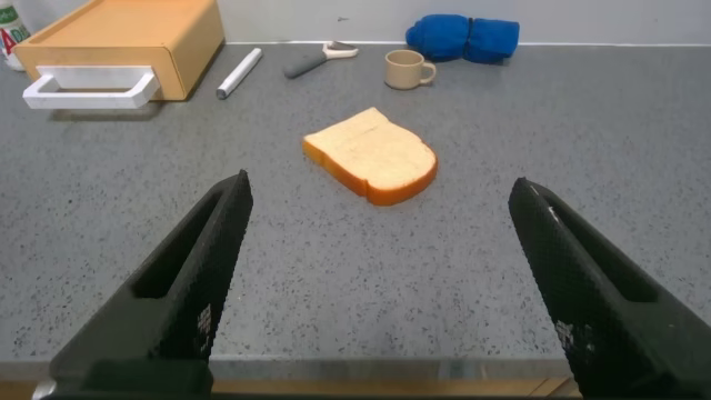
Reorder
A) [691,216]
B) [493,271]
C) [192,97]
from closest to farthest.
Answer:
1. [493,271]
2. [691,216]
3. [192,97]

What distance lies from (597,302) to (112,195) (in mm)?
422

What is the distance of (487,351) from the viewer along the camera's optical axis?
25.8 cm

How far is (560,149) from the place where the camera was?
42.5 cm

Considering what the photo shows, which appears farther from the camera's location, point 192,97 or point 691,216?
point 192,97

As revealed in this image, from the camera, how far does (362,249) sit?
1.054 feet

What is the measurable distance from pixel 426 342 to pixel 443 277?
6.0 cm

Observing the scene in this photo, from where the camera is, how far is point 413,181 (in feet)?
1.18

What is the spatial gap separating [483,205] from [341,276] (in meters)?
0.16

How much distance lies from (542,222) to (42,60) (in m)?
0.60

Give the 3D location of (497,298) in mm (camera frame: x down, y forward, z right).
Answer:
(75, 287, 115)

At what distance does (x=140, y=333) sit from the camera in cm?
6.6

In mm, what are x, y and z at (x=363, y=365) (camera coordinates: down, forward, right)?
(115, 257, 8)

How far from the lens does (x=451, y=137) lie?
1.450 feet

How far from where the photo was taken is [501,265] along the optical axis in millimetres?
310

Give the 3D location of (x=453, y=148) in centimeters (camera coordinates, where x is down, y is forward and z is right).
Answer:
(-6.6, 42.7, 11.9)

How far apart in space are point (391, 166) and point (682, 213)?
0.29 m

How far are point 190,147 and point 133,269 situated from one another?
174 millimetres

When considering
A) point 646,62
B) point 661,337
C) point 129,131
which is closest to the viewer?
point 661,337

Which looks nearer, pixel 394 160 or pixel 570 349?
pixel 570 349

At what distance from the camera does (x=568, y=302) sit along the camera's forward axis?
0.301ft

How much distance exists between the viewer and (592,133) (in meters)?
0.45
